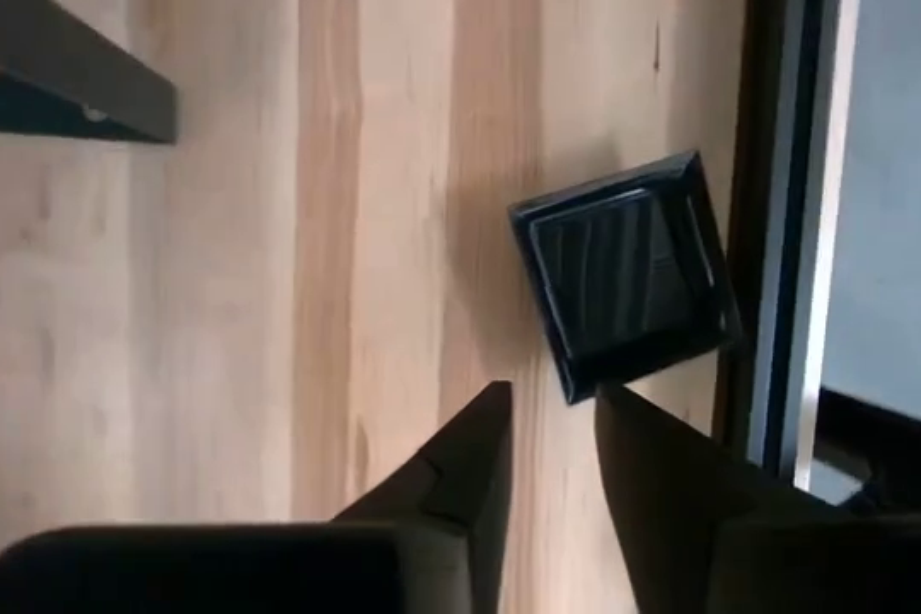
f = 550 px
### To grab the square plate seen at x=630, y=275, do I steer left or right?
right

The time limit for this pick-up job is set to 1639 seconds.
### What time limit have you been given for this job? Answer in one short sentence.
The time limit is 1639 seconds.

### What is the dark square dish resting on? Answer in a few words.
A striped wooden surface.

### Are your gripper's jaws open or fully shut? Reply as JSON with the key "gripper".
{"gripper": "open"}

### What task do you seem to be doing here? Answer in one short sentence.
I seem to be reaching to pick up a dark square dish.

